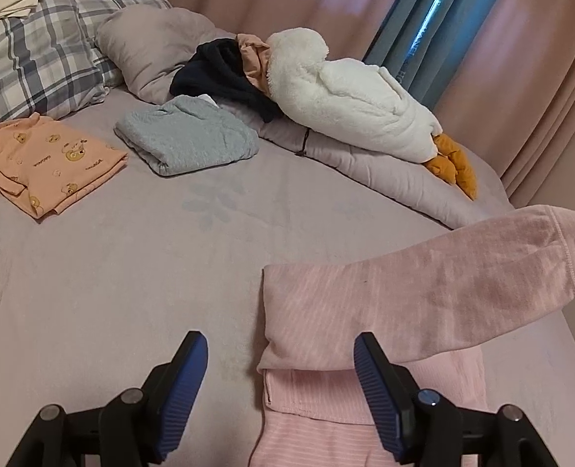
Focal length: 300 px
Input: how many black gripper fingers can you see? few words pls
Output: two fingers
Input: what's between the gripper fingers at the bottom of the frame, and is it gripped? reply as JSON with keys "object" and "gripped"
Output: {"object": "pink cloth", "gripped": false}
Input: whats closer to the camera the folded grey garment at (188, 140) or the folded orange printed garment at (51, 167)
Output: The folded orange printed garment
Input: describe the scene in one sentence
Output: A gripper's open black fingers are over a bed where a pink cloth is partly lifted at the right, with folded clothes, pillows and a white plush toy further back.
